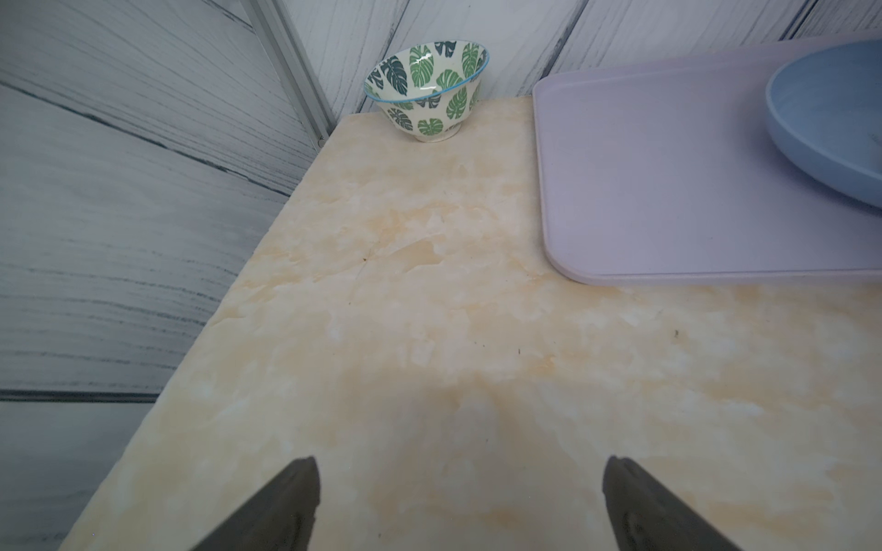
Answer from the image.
Query: Tell me how to nudge the arm so it's aiming right at the lilac tray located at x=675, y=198. (in cm)
Result: 15.7 right, then 4.5 up
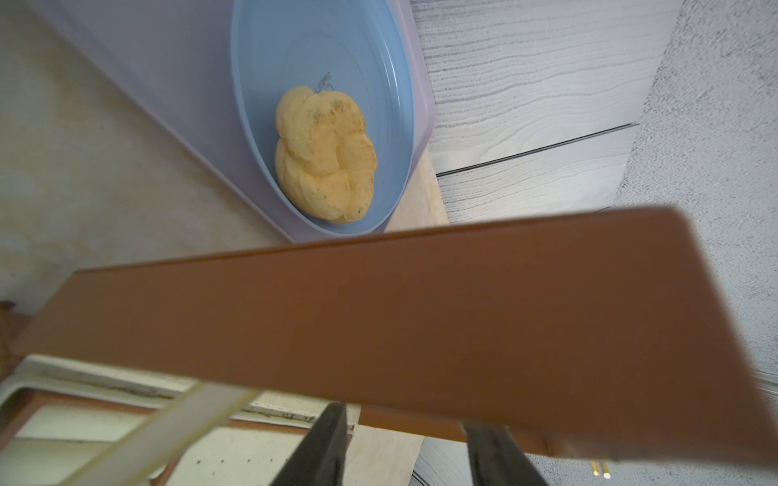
Query: Tell me how to nudge the arm so it's aiming right at the blue plate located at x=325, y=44. (in cm)
Result: 5.7 left, then 13.1 up
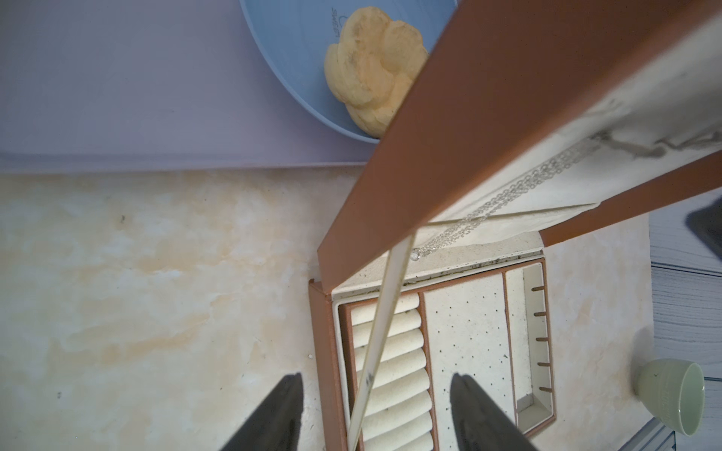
Query: Tell me how to nudge the arm so it's aiming right at the blue plate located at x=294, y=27. (in cm)
Result: 5.9 left, then 13.7 up
